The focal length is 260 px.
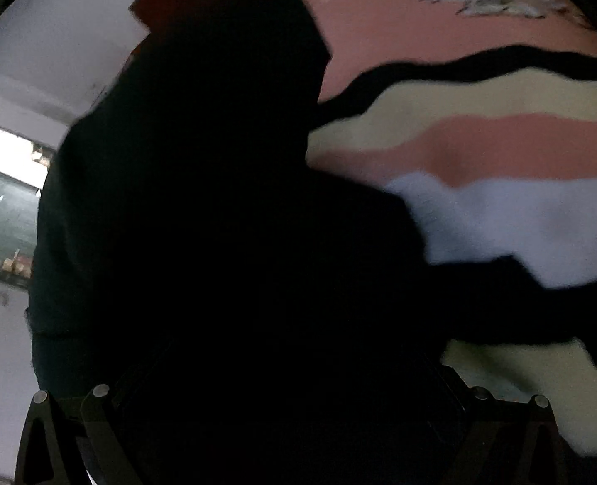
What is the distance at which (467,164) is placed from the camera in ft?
0.31

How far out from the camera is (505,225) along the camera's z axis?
2.99 inches

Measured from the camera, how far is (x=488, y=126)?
9.3 cm

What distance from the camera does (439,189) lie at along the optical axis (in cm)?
10.0

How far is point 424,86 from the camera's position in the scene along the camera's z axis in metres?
0.12

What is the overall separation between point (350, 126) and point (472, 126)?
3.05 inches

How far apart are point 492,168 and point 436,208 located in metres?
0.04

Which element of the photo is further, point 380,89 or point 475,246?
point 380,89

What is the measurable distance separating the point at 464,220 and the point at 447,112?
0.07 metres

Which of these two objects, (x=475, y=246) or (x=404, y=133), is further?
(x=404, y=133)

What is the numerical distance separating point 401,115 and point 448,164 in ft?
0.15

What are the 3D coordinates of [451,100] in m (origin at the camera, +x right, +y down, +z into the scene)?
(0.086, -0.082, 0.110)

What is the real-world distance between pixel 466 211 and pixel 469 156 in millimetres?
31

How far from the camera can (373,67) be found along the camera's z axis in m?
0.16

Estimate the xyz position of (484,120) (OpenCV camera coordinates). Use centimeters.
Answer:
(9.5, -6.5, 9.5)

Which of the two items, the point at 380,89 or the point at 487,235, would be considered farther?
the point at 380,89

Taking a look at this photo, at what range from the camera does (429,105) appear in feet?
0.38

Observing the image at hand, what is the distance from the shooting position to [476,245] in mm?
82

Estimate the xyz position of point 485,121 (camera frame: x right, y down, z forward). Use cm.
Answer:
(9.5, -6.4, 9.4)

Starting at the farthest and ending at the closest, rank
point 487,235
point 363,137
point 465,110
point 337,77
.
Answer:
point 337,77, point 363,137, point 465,110, point 487,235

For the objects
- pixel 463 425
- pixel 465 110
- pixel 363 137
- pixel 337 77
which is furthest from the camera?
pixel 337 77

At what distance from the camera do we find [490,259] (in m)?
0.08

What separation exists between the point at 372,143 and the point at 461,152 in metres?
0.05
